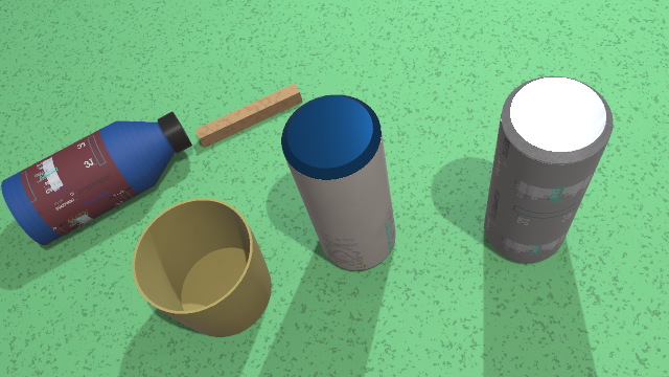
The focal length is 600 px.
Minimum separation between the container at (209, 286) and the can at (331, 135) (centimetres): 3.6
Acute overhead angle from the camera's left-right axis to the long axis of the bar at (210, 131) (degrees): 25
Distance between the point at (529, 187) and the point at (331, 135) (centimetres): 10.7
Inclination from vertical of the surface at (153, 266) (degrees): 3
